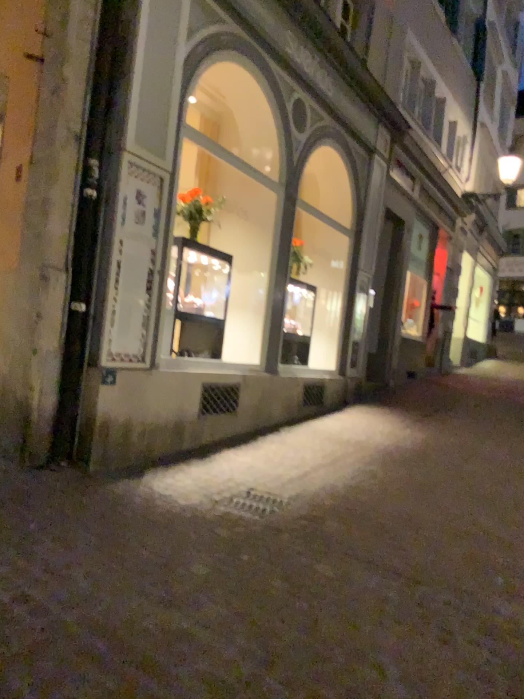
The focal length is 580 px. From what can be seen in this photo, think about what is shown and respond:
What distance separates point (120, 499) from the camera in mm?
3494

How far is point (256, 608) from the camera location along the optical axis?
2387 millimetres

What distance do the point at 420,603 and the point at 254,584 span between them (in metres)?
0.77

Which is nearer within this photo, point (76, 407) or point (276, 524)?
point (276, 524)

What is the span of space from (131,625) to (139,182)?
332cm

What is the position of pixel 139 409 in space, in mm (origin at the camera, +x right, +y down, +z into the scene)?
(-985, 547, 4664)

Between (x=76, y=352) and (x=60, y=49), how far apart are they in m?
2.25

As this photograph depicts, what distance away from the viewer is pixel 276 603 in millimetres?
2451

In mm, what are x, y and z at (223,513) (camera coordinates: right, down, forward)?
(-227, 1044, 3516)

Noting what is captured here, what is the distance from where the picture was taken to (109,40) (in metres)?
4.28

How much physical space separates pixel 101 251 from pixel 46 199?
55 cm

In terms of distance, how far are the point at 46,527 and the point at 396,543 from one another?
6.29 feet

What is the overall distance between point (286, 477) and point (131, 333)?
167 cm

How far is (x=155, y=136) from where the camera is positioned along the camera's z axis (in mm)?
4477

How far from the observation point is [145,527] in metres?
3.12

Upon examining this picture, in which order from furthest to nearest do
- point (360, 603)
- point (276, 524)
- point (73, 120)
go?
point (73, 120) → point (276, 524) → point (360, 603)

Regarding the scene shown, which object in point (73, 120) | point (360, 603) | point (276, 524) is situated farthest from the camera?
point (73, 120)

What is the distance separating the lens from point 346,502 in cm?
396

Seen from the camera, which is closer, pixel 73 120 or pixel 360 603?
pixel 360 603

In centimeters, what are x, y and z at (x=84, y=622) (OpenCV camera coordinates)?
(-65, 104, 213)

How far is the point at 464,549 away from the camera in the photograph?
3.38m

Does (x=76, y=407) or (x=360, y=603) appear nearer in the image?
(x=360, y=603)

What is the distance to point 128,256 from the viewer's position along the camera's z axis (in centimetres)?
451
